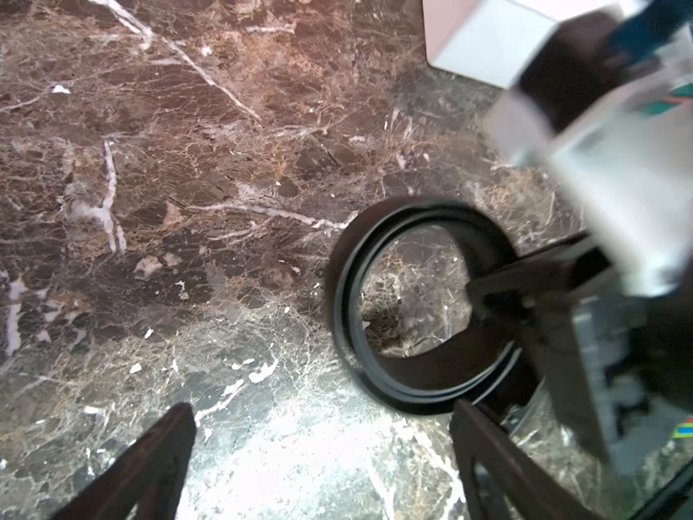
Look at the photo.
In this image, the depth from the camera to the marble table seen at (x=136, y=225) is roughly 7.0 in.
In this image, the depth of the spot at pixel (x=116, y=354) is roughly 6.5 in.
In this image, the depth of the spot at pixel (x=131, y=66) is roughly 7.3 in.
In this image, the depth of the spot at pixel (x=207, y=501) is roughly 6.9 in.
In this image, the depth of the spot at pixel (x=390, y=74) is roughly 11.0 in.
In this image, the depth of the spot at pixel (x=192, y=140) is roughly 7.8 in.
